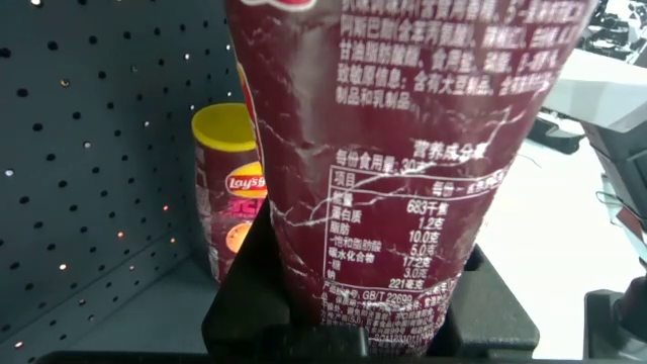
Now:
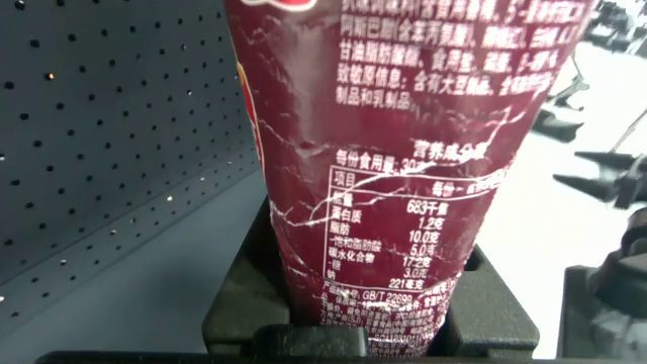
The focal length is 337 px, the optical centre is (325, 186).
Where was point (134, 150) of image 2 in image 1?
[152, 162]
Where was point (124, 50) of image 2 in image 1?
[146, 54]
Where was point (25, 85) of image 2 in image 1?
[39, 93]
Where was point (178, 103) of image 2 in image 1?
hidden
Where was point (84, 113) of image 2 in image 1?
[101, 123]
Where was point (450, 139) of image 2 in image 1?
on the gripper
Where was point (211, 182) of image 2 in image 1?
hidden
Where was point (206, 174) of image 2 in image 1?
hidden
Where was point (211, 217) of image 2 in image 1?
hidden
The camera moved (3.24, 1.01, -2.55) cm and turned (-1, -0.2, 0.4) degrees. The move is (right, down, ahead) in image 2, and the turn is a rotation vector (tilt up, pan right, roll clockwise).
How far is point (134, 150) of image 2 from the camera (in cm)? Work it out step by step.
Match in image 1: (152, 162)
Lens distortion: small
Corrected for the turn = (152, 162) rotated by (1, 0.2, -0.4) degrees = (153, 157)
Shift in x = 153 - 134 = 19 px
Pixels from centre = 153 - 325 = -172 px
Depth = (focal length * move right - pixels from centre * move ahead) / shift = (337 * 3.24 - (-172) * (-2.55)) / 19 = (1091.88 - 438.6) / 19 = 653.28 / 19 = 34.4 cm
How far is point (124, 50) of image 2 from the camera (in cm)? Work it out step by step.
Match in image 1: (146, 54)
Lens distortion: small
Corrected for the turn = (146, 54) rotated by (1, 0.2, -0.4) degrees = (145, 49)
Shift in x = 145 - 124 = 21 px
Pixels from centre = 145 - 325 = -180 px
Depth = (focal length * move right - pixels from centre * move ahead) / shift = (337 * 3.24 - (-180) * (-2.55)) / 21 = (1091.88 - 459) / 21 = 632.88 / 21 = 30.1 cm
